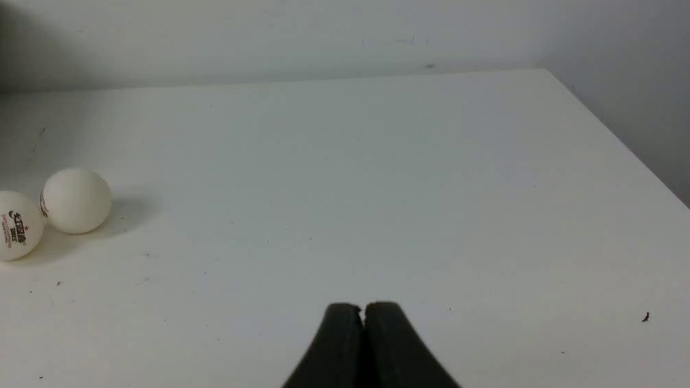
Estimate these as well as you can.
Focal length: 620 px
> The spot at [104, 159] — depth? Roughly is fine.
18 in
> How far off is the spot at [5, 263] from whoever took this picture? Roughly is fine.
15 in
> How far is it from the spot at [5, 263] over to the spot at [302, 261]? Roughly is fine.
7 in
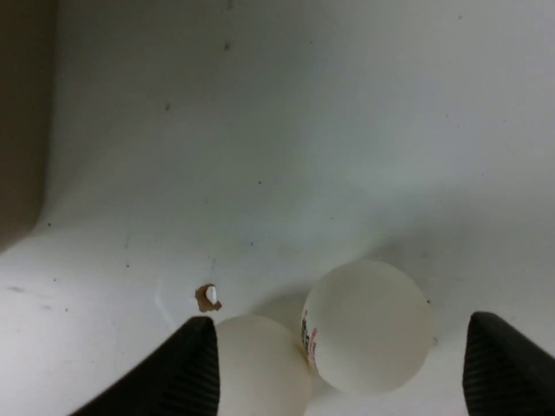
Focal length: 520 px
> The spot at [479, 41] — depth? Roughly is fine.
7 in
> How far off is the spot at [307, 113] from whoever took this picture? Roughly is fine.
7 in
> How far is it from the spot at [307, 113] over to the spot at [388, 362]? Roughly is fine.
3 in
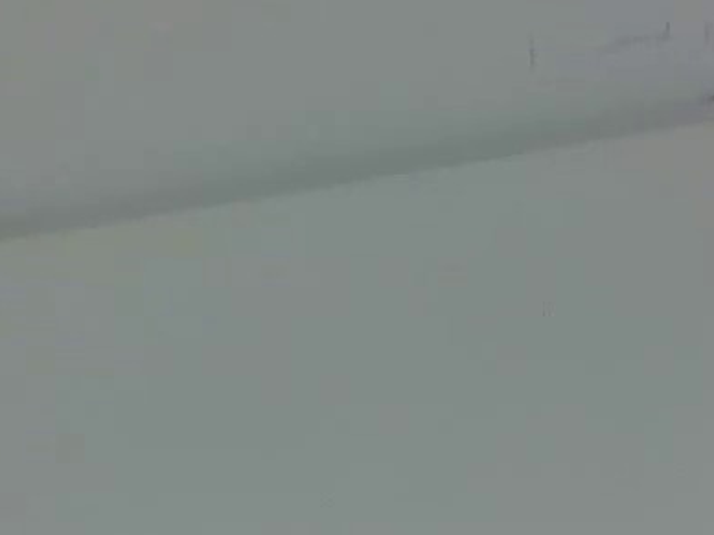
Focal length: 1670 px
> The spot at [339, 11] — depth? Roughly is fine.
23 in
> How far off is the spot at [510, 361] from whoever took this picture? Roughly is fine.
19 in
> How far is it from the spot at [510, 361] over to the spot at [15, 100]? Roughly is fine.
8 in
